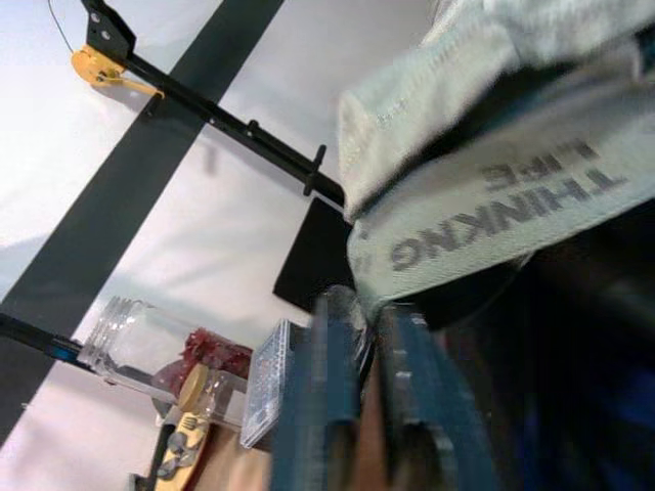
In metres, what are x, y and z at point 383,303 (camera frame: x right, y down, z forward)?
(0.012, 0.013, 0.093)

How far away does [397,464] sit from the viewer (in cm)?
6.3

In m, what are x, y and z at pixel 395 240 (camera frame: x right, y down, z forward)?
(0.017, -0.001, 0.111)

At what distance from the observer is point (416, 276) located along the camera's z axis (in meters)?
0.10

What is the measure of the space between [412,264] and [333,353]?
1.32 inches

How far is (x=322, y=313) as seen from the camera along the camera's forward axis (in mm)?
88

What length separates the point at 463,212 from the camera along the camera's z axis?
10.5 centimetres

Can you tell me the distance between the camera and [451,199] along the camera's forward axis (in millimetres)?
112

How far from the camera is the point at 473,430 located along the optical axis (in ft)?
0.21

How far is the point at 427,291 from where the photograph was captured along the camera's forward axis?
9.8 centimetres

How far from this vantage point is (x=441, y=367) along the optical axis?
7.1 centimetres

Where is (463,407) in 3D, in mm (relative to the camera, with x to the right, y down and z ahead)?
(21, 25, 65)

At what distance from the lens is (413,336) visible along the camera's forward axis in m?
0.08

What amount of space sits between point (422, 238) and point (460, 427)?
0.171ft
